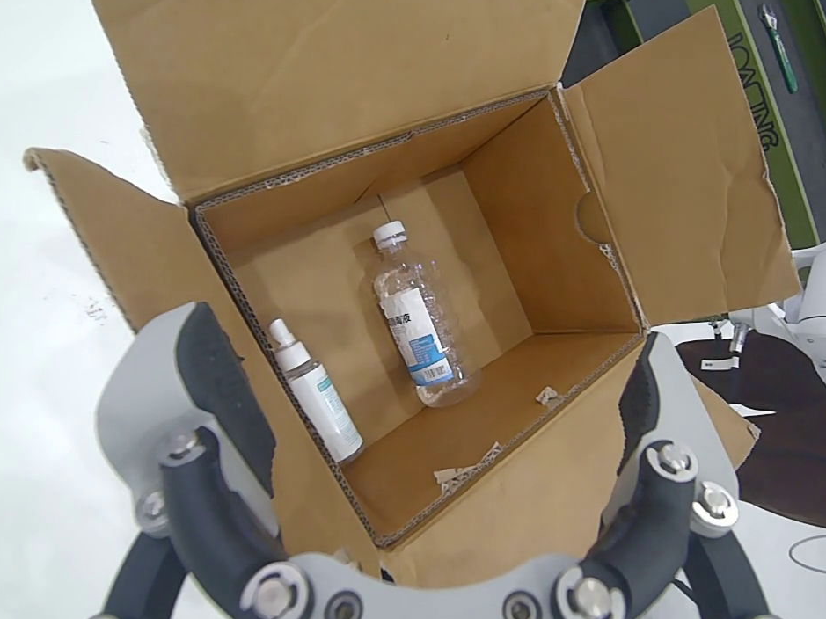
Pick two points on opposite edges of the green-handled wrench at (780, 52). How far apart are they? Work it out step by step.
Physical size ≈ 15.6 cm
Edges: (762, 4), (796, 91)
Size in pixels = √((796 − 762)² + (91 − 4)²) = 93 px
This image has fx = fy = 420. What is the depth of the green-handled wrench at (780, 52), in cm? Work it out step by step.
Distance = focal length × physical size / size in pixels = 420 × 15.6 / 93 = 70.5 cm
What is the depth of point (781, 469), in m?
0.692
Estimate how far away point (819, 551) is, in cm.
210.1
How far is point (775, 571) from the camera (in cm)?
191.3
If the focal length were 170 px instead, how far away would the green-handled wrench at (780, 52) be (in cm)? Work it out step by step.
Distance = focal length × physical size / size in pixels = 170 × 15.6 / 93 = 28.5 cm
